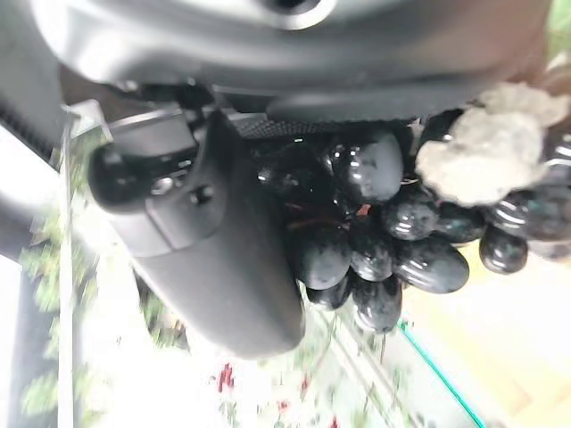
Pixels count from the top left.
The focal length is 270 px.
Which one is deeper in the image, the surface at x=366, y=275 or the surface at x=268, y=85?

surface at x=366, y=275

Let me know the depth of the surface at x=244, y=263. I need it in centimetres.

6.6

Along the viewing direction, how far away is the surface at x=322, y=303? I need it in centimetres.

10.7

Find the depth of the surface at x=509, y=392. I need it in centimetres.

49.8

